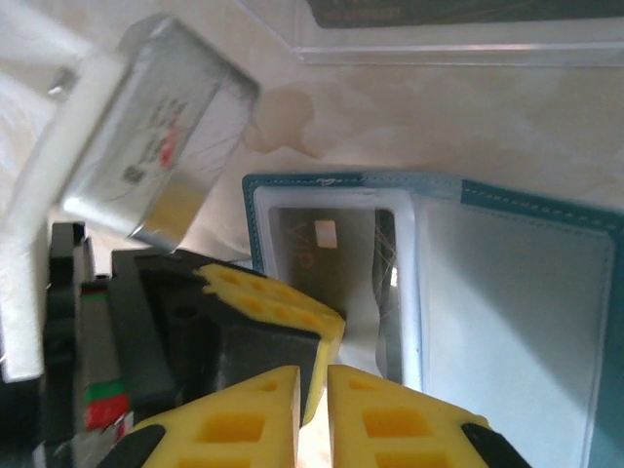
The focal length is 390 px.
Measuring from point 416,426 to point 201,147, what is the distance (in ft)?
0.223

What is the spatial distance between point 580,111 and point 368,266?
0.267 feet

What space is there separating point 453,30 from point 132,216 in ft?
0.342

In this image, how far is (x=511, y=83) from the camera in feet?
0.361

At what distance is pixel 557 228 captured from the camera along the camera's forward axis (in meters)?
0.116

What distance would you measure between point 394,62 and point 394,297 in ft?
0.270

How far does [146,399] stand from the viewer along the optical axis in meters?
0.069

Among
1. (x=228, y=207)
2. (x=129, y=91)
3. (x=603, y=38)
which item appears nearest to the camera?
(x=129, y=91)

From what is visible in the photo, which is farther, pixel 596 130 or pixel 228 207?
pixel 228 207

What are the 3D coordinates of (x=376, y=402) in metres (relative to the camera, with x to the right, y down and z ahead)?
(0.012, 0.030, 0.071)

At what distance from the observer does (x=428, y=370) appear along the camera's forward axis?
0.491 feet

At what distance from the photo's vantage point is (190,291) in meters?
0.114

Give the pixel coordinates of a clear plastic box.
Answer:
[439,39]

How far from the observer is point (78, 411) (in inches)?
2.69

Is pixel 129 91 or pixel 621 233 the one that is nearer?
pixel 129 91

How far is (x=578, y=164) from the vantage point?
10.8 cm

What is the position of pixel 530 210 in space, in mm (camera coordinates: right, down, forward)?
(68, -9, 118)

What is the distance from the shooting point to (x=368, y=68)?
0.427 ft
